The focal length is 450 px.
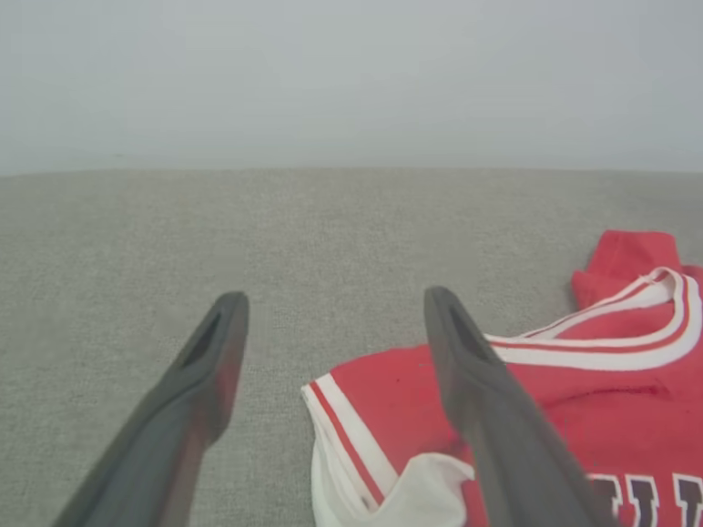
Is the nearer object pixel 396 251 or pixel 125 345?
pixel 125 345

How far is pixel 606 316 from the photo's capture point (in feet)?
0.779

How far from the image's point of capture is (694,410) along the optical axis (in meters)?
0.185

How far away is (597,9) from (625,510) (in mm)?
570

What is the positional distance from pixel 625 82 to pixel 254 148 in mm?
500

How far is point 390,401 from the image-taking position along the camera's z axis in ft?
0.672

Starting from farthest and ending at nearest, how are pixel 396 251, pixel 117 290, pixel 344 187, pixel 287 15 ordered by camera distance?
pixel 287 15
pixel 344 187
pixel 396 251
pixel 117 290

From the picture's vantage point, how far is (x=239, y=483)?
0.655ft

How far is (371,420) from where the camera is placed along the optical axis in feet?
0.654

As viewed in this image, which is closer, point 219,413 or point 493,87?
point 219,413

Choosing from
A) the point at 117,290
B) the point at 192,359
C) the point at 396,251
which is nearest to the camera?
the point at 192,359

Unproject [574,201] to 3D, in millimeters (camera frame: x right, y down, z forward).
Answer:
(205, -57, 407)

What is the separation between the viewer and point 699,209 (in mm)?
416

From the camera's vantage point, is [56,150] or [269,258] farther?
[56,150]

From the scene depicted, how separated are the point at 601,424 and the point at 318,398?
126mm

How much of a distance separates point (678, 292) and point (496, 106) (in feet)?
1.316

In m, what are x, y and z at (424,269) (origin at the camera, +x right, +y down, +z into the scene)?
(0.051, 0.005, 0.314)

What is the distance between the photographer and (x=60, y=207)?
36.6cm

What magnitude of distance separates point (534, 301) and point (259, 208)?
0.223 meters

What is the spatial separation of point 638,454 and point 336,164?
19.83 inches

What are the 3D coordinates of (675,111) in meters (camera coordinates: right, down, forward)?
(0.461, -0.217, 0.617)

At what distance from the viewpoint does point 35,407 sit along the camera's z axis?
223 mm

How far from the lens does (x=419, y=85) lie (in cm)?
55.5
